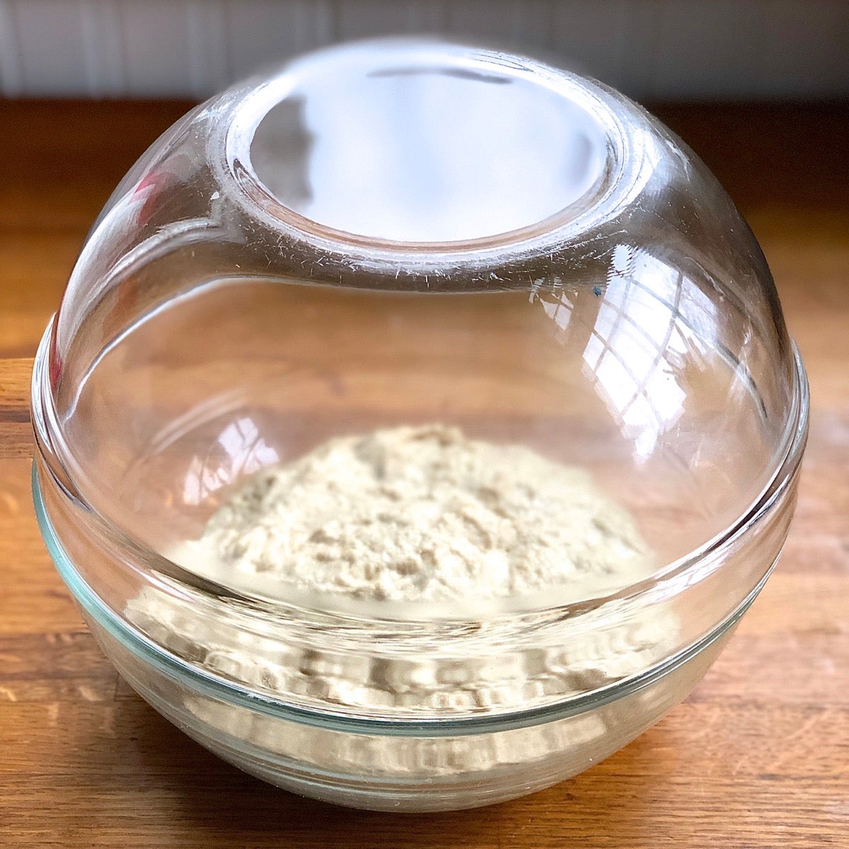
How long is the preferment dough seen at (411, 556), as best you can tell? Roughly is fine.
16 centimetres

